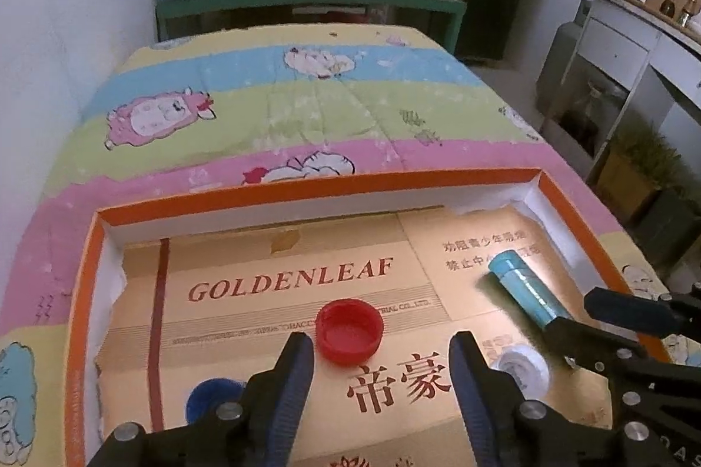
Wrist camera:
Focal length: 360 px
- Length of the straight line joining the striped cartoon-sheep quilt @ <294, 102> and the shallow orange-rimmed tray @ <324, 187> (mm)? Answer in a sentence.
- The striped cartoon-sheep quilt @ <294, 102> and the shallow orange-rimmed tray @ <324, 187> sit about 161 mm from each other.
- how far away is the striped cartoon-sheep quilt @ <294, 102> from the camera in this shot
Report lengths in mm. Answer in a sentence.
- From the lens, the striped cartoon-sheep quilt @ <294, 102> is about 315 mm away.
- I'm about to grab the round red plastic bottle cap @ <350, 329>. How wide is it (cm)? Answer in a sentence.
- The estimated width of the round red plastic bottle cap @ <350, 329> is 3.0 cm.
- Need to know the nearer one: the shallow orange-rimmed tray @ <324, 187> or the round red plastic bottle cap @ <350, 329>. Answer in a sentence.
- Of the two, the shallow orange-rimmed tray @ <324, 187> and the round red plastic bottle cap @ <350, 329>, the one nearest the camera is the round red plastic bottle cap.
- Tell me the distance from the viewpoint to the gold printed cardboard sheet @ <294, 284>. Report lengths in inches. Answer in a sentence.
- From where the picture was taken, the gold printed cardboard sheet @ <294, 284> is about 7.3 in away.
